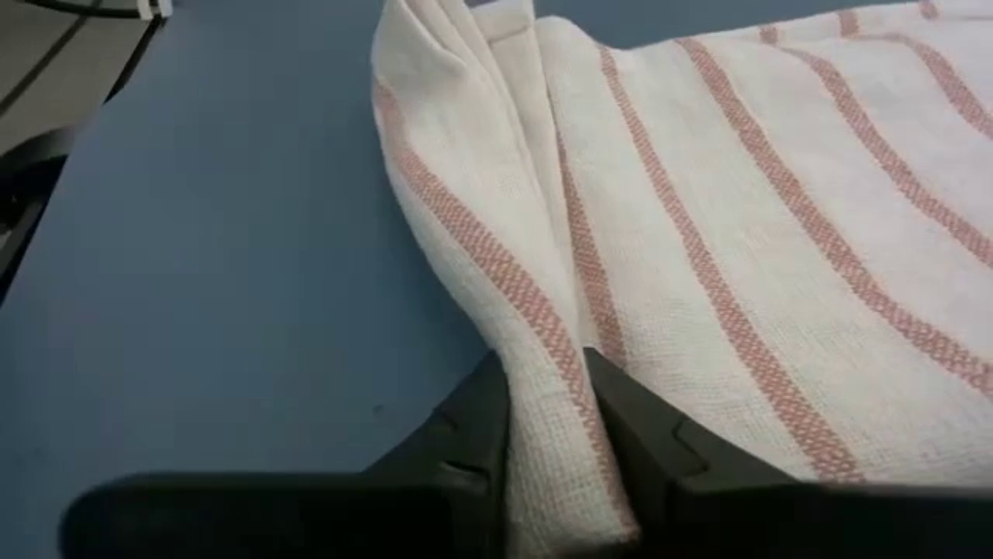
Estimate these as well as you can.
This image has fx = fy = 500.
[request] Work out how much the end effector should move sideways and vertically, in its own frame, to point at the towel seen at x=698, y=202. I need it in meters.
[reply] Go 0.046 meters right and 0.027 meters up.
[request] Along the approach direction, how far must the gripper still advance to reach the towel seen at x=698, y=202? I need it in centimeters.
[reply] 4.5 centimeters forward.
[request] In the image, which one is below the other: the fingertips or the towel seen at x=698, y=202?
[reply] The fingertips appear below the towel seen at x=698, y=202 in the image.
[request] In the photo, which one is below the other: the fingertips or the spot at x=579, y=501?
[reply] In the photo, the spot at x=579, y=501 is below the fingertips.
